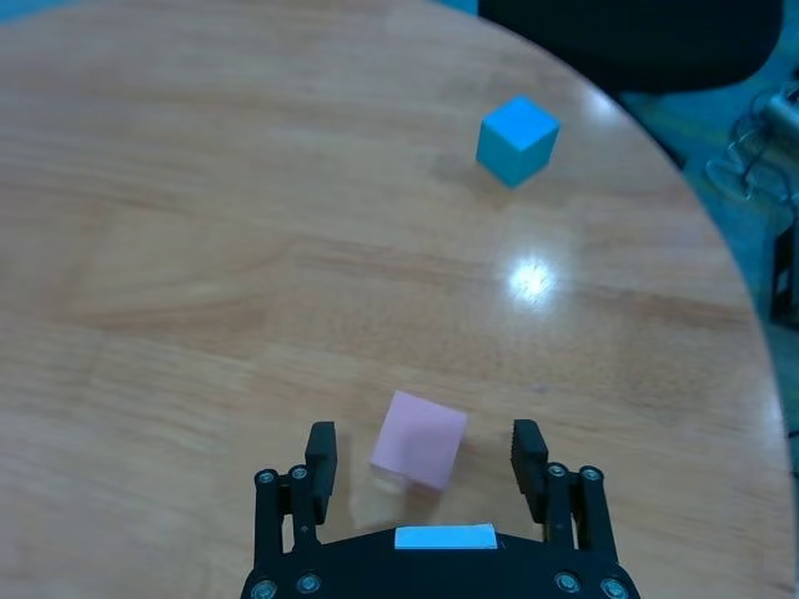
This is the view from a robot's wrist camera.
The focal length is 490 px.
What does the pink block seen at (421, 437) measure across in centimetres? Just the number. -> 2.9
